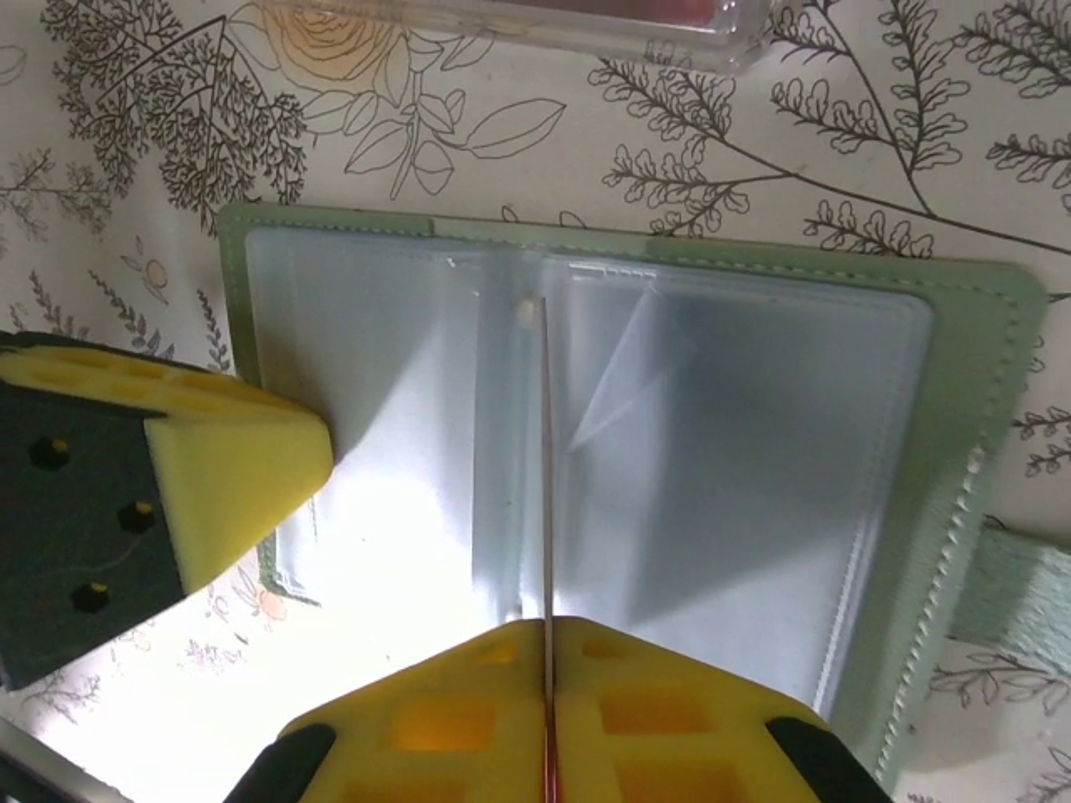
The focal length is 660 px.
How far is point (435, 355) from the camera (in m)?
0.14
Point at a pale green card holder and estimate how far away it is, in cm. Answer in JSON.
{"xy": [782, 419], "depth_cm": 11.4}
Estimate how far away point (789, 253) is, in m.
0.11
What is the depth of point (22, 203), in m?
0.18
